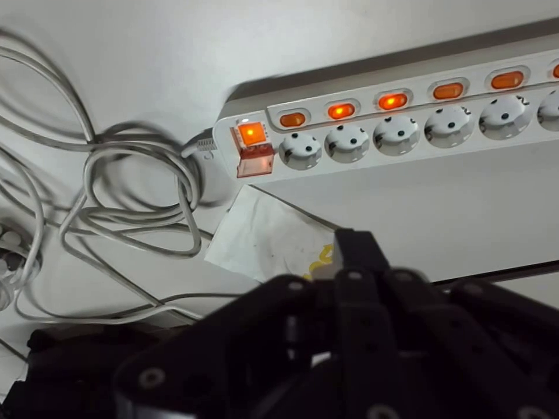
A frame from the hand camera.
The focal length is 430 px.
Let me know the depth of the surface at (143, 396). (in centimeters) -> 8.0 cm
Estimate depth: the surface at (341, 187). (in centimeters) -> 45.3 cm
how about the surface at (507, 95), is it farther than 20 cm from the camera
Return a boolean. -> True
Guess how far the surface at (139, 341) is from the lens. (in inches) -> 26.0 in
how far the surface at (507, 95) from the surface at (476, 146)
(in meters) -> 0.048 m
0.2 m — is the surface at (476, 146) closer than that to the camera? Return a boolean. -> False
